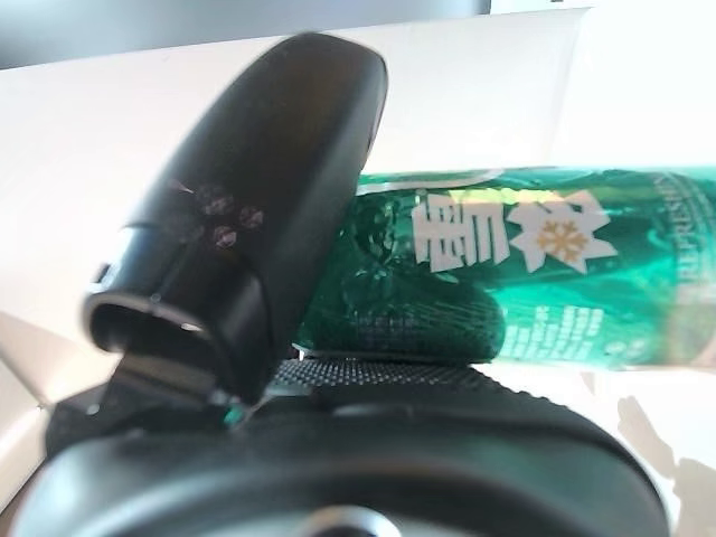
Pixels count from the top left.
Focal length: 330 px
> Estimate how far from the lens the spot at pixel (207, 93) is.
28.4 centimeters.
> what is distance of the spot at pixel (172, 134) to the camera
30.6 centimeters.
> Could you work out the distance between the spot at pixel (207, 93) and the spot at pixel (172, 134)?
5.3 centimeters.
